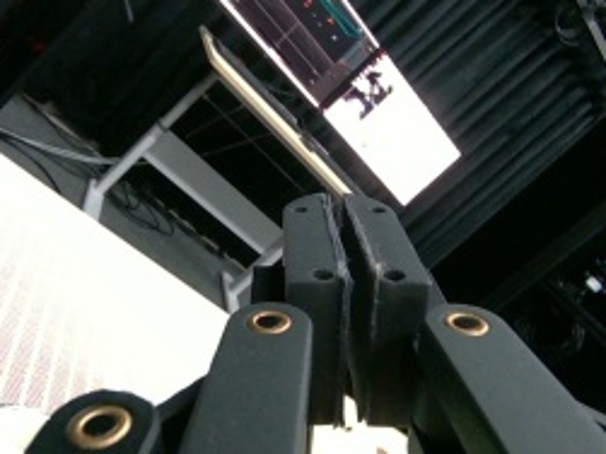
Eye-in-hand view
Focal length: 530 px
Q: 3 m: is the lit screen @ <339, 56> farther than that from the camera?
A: Nope
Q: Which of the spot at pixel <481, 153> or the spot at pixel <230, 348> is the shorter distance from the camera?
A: spot at pixel <230, 348>
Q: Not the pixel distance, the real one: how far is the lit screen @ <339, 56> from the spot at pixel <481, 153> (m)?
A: 1.07
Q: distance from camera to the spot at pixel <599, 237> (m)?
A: 1.70
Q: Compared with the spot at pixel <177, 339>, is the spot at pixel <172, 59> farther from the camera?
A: Yep
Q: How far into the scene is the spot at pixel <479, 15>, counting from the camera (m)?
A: 2.37
